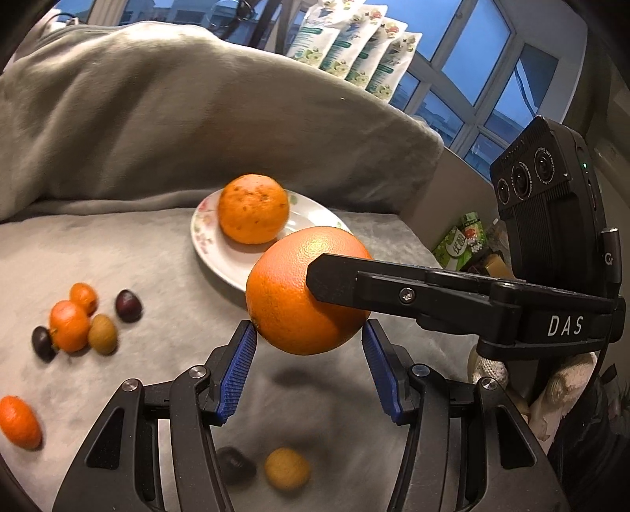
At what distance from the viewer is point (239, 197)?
0.211 meters

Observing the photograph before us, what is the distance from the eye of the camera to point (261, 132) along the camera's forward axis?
0.792 ft

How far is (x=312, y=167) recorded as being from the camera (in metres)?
0.313

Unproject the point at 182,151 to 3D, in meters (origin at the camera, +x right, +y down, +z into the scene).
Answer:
(-0.136, -0.116, 0.212)

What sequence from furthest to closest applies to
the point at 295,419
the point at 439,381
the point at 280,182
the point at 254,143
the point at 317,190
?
1. the point at 317,190
2. the point at 280,182
3. the point at 254,143
4. the point at 295,419
5. the point at 439,381

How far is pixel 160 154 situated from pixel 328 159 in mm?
218

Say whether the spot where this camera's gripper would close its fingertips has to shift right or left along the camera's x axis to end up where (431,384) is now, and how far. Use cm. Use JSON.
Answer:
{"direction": "right", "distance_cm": 4.1}

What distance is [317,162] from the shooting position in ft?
1.021

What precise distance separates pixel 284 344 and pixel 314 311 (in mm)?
22

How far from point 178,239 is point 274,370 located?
157 mm

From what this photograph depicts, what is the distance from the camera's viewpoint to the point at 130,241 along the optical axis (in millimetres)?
190

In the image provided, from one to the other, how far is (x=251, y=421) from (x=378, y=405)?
4.10 inches

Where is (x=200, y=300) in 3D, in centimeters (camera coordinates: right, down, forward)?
(-9.1, 3.2, 18.5)

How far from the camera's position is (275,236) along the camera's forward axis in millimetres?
240

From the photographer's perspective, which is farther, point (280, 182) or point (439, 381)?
point (280, 182)

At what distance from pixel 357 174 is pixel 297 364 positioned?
29.1cm

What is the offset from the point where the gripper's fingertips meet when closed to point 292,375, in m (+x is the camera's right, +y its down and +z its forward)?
(-0.013, 0.052, 0.039)

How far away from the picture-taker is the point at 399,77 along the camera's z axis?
390 millimetres

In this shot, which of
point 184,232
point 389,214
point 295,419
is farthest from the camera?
point 389,214

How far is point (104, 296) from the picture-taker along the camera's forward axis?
5.66 inches

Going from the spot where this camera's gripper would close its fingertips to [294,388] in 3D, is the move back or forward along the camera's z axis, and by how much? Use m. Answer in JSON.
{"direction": "forward", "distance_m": 0.032}

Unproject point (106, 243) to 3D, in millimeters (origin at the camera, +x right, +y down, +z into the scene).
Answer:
(-200, -18, 175)

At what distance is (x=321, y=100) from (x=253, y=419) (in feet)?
1.042

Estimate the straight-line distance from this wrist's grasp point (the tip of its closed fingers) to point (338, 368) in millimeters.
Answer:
82

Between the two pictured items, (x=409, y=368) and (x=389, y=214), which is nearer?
(x=409, y=368)

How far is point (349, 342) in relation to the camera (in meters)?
0.211

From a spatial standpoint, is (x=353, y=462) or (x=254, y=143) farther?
(x=254, y=143)
